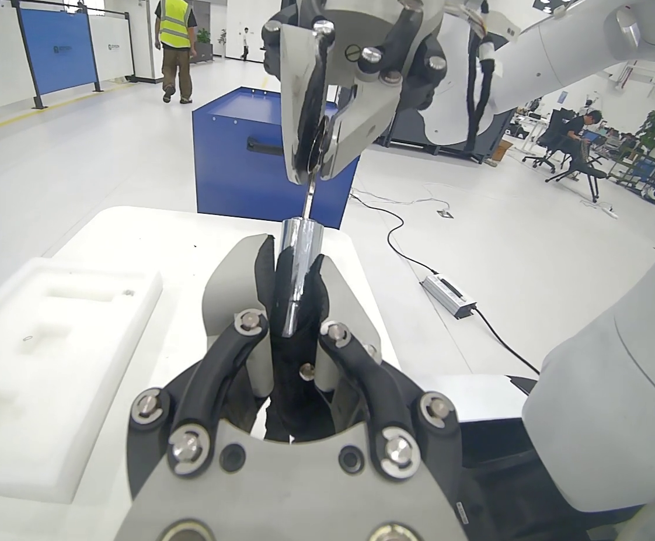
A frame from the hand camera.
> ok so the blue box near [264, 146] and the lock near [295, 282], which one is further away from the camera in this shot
the blue box
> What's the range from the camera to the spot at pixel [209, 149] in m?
0.63 metres
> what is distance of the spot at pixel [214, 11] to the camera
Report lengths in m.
5.17 metres
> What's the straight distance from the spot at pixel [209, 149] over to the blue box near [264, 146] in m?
0.14 metres
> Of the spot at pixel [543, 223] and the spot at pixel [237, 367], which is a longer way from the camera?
the spot at pixel [543, 223]
